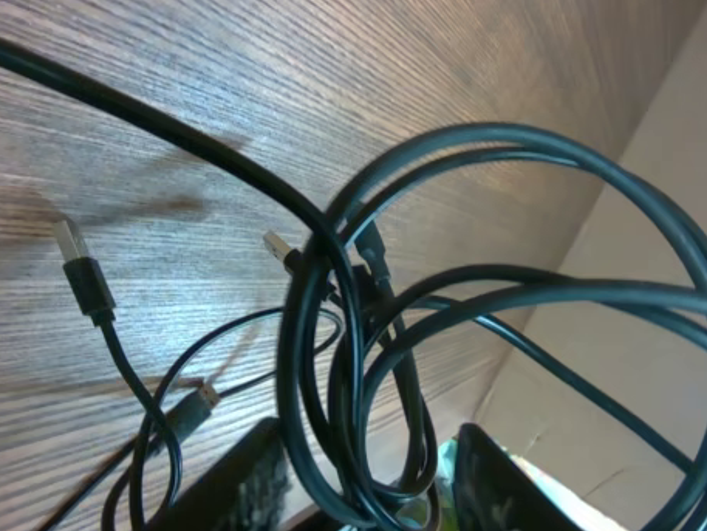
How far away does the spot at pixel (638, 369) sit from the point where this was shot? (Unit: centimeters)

74 centimeters

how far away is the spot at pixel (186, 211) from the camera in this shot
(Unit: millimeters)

192 millimeters

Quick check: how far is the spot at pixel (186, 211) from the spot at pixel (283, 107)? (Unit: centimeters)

6 centimeters

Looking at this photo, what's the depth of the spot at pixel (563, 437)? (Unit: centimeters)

80 centimeters

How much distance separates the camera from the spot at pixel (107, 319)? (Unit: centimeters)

17 centimeters

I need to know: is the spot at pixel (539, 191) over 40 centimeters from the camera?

yep

